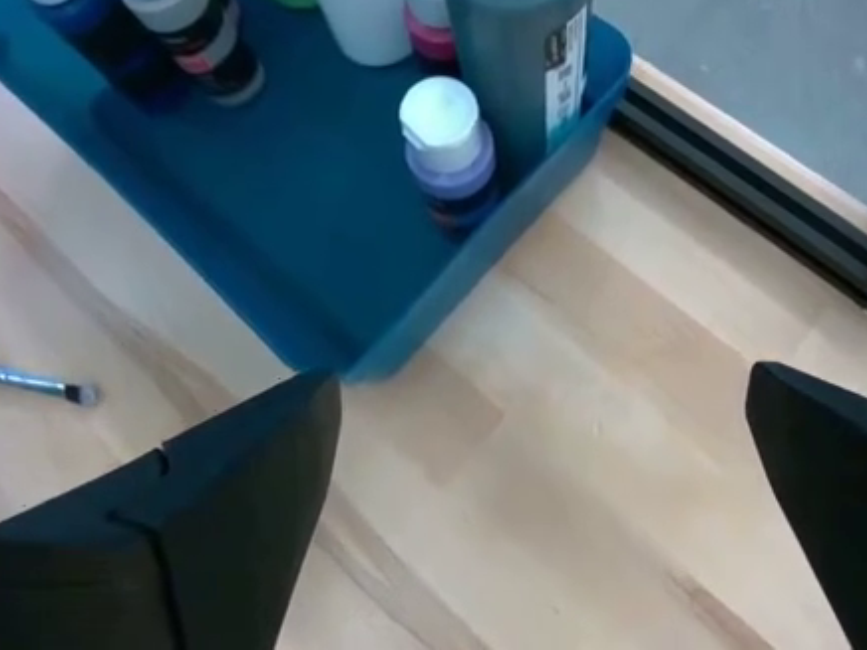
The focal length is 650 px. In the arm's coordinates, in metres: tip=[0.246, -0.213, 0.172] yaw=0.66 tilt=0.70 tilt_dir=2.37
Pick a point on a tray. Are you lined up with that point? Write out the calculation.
Tray: pixel (271, 185)
Where the gripper would land if lowered straight down: (573, 467)
Gap right in the picture ≈ -0.148 m
Gap up in the picture ≈ 0.139 m
Picture right, in the arm's axes = (cos(yaw), sin(yaw)) = (cos(0.66), sin(0.66)) = (0.790, 0.613)
Picture up, in the arm's axes = (-sin(yaw), cos(yaw)) = (-0.613, 0.790)
Move = gap right · picture right + gap up · picture up = -0.148 · (0.790, 0.613) + 0.139 · (-0.613, 0.790) = (-0.202, 0.019) m
New position = tip + move = (0.246, -0.213) + (-0.202, 0.019) = (0.044, -0.194) m
Distance to move = √((-0.202)² + 0.019²) = 0.203 m
Lined up (within 0.02 m)? 0.203 ≥ 0.02, so no
